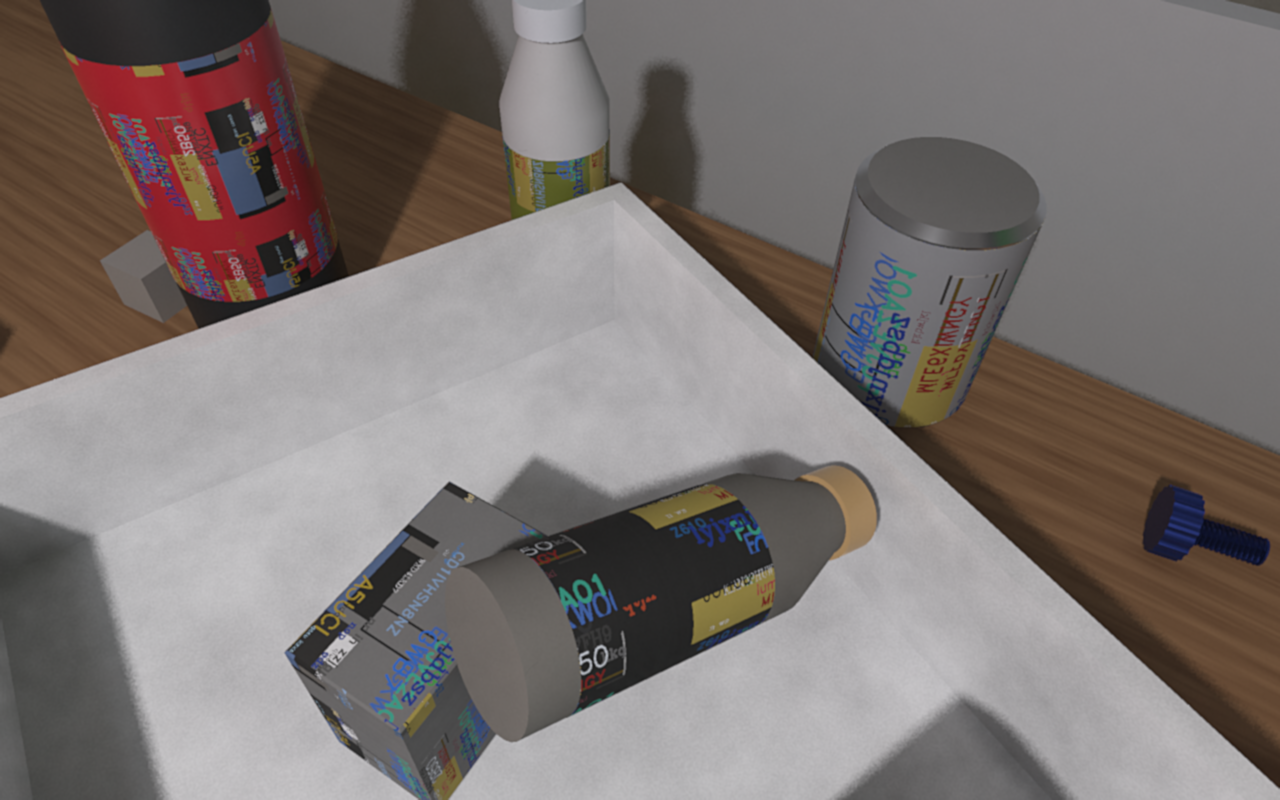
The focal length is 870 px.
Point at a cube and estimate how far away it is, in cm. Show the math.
Pixel: (144, 278)
Edges: (124, 245), (166, 320)
Apparent size = √((166 − 124)² + (320 − 245)²) = 86 px
True size ≈ 4.1 cm
Depth = focal length × true size ÷ apparent size = 870 × 4.1 ÷ 86 = 41.5 cm
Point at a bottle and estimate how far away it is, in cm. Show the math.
Pixel: (553, 109)
Edges: (500, 111), (609, 100)
Apparent size = √((609 − 500)² + (111 − 100)²) = 110 px
True size ≈ 4.7 cm
Depth = focal length × true size ÷ apparent size = 870 × 4.7 ÷ 110 = 37.2 cm
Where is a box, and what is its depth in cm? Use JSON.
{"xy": [406, 650], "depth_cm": 24.5}
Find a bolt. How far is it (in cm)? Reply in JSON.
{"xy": [1188, 528], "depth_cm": 33.6}
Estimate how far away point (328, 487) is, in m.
0.366
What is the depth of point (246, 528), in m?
0.351
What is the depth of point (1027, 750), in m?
0.288
